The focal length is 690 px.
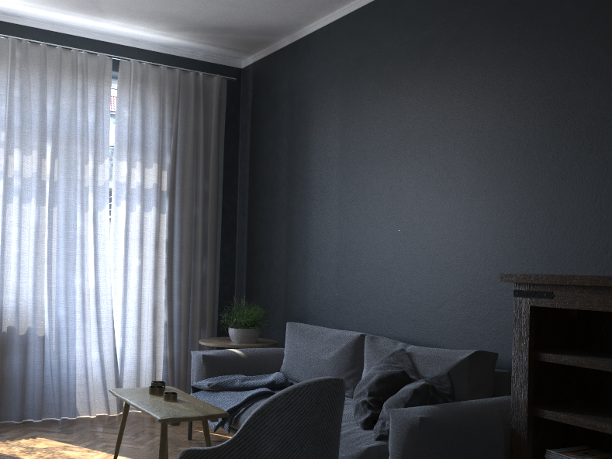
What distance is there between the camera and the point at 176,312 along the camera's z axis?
18.4 feet

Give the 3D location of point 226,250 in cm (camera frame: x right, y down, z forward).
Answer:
(-70, 19, 606)

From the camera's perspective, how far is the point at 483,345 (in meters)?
3.61

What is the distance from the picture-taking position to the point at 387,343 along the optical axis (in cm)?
387

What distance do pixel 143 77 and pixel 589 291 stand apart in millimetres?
3995

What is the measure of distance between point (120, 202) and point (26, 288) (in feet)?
3.15

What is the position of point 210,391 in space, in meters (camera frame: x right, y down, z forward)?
(-0.59, 1.00, 4.22)

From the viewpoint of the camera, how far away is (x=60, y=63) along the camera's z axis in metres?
5.15

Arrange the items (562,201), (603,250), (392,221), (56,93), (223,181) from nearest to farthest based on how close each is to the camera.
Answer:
(603,250)
(562,201)
(392,221)
(56,93)
(223,181)

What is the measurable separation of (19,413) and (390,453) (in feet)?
10.5

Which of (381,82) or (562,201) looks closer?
(562,201)

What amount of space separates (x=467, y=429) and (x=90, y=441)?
105 inches

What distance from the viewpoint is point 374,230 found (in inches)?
176

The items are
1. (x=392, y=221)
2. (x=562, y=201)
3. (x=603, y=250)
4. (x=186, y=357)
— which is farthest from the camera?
(x=186, y=357)

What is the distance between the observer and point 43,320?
16.4 feet

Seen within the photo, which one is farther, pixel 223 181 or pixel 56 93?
pixel 223 181

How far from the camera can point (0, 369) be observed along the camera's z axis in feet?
15.8

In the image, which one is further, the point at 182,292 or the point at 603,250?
the point at 182,292

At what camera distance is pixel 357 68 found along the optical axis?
186 inches

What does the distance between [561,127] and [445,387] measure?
1.35 meters

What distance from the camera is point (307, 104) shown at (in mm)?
5236

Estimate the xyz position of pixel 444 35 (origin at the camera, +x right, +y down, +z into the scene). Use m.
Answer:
(0.79, -1.11, 4.02)

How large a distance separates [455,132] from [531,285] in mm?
1291
